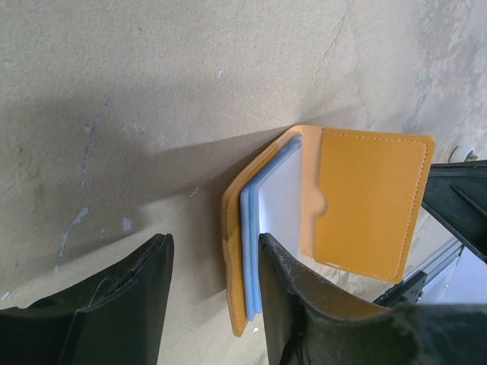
The lateral move that lines the hand up with the orange wallet at pixel (367, 167) is 8.7 cm to the right.
The orange wallet at pixel (367, 167) lies at roughly 19.0 cm from the camera.
